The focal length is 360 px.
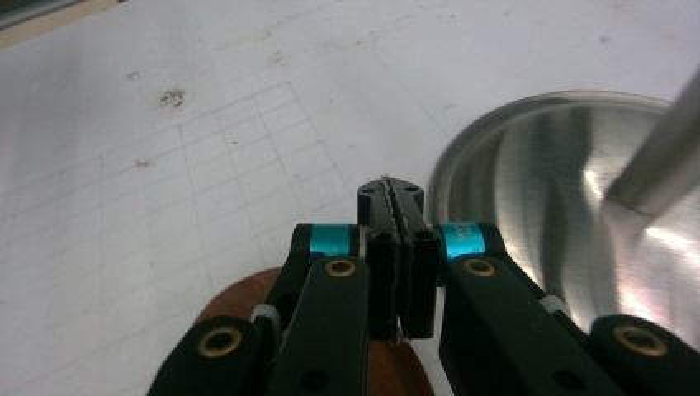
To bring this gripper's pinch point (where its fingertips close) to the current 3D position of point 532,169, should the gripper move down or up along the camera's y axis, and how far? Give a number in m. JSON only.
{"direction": "up", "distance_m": 0.019}

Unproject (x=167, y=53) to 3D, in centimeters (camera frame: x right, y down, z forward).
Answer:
(-13.7, -10.8, 26.8)

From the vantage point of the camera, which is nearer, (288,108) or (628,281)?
(628,281)

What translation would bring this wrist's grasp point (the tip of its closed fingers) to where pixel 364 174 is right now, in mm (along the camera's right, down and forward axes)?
(-2, -18, 60)

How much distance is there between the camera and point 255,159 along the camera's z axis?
190mm

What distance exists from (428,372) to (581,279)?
6.3cm

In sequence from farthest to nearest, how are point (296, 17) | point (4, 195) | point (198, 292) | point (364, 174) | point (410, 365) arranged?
point (296, 17)
point (4, 195)
point (364, 174)
point (198, 292)
point (410, 365)

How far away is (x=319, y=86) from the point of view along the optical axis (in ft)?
0.712

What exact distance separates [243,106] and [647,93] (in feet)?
0.706

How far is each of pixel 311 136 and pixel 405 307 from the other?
0.443 ft

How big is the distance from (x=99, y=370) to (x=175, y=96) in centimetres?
16.5

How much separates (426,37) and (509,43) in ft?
0.165

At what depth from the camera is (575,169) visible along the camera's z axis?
0.494 feet

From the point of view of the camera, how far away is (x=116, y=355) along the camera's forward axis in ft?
0.455

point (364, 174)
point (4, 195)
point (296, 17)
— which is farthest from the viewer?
point (296, 17)

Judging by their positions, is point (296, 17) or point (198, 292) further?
point (296, 17)

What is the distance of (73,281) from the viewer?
16.2cm

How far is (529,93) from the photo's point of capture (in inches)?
7.38

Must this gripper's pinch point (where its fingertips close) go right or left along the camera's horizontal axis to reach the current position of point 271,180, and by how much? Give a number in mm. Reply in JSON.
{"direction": "left", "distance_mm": 48}

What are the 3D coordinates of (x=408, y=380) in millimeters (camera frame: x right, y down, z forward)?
(18, 57, 112)

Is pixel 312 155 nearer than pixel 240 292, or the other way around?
pixel 240 292

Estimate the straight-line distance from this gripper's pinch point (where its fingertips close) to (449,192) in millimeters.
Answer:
56

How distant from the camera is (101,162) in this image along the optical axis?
20.7 cm

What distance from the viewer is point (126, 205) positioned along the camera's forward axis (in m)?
0.184

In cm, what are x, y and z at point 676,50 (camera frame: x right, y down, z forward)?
(17.3, -7.8, 18.9)

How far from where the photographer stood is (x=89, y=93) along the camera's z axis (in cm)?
25.2

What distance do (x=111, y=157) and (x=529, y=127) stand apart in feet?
0.746
